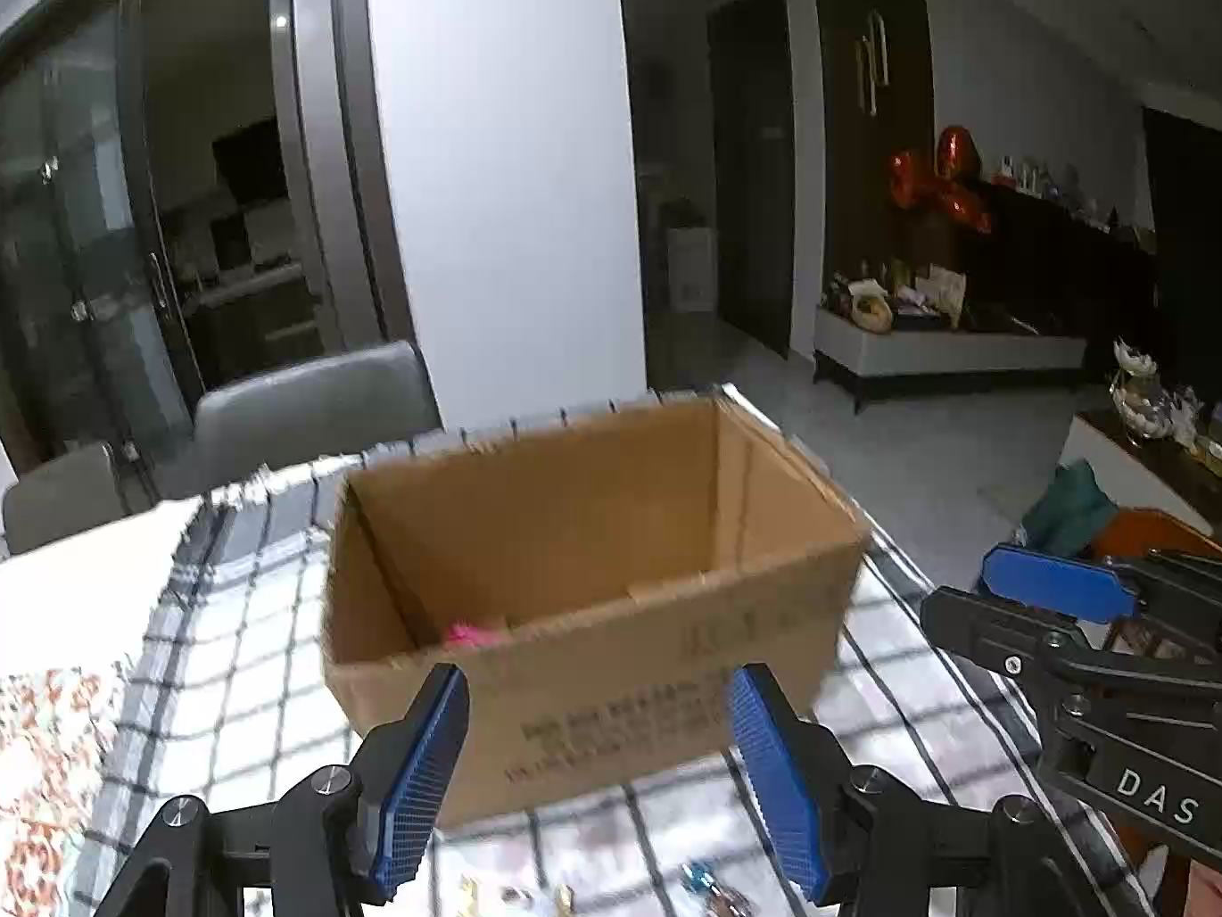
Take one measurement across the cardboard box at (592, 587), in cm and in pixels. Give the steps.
Real span ≈ 19.9 cm
Edge pixels: (558, 426), (633, 777)
Span in the image = √((633 − 558)² + (777 − 426)²) = 359 px
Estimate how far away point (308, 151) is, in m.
1.057
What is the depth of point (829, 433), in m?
2.053
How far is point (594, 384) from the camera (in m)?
1.482
